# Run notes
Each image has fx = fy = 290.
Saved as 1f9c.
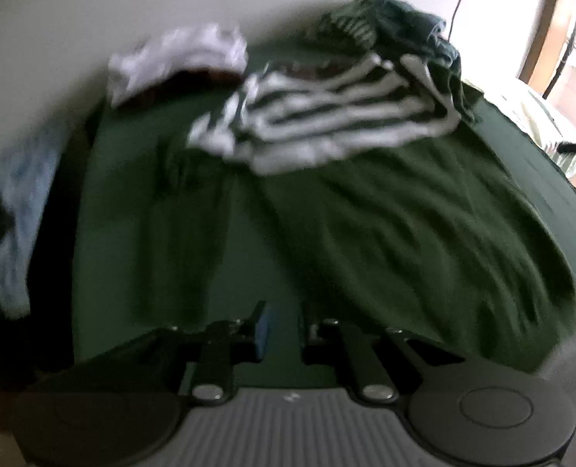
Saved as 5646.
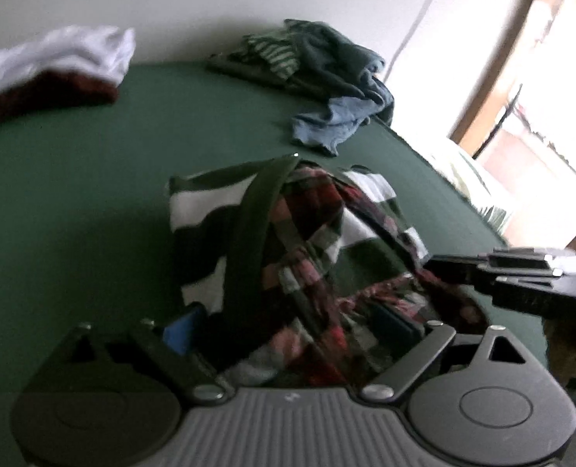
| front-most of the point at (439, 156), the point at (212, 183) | The point at (212, 183). |
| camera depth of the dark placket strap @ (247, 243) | 16.0 centimeters. |
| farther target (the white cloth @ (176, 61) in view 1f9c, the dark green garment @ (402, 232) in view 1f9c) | The white cloth. |
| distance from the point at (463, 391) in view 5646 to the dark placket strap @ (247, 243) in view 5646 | 13.0 centimeters. |
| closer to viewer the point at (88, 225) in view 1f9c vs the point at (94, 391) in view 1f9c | The point at (94, 391) in view 1f9c. |
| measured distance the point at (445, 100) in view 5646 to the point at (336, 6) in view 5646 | 74.9 centimeters. |
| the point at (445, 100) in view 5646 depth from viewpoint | 104.3 centimeters. |
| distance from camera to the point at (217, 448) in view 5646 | 4.2 centimeters. |
